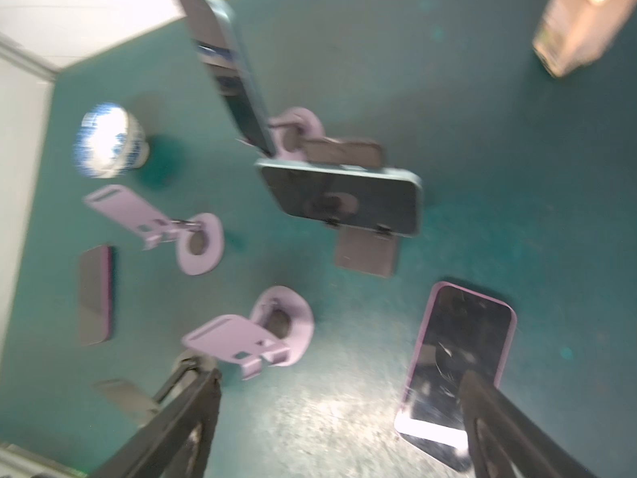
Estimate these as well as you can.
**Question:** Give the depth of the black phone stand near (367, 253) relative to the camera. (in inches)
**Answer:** About 11.7 in from the camera.

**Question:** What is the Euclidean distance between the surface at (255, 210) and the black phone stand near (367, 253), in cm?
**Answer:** roughly 17.0 cm

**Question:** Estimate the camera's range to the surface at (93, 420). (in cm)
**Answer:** Roughly 45.0 cm from the viewpoint.

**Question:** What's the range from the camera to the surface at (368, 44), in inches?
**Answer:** I'd say 13.4 in.

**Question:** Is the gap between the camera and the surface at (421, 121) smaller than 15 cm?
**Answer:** no

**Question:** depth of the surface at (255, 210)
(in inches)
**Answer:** Roughly 14.9 in.

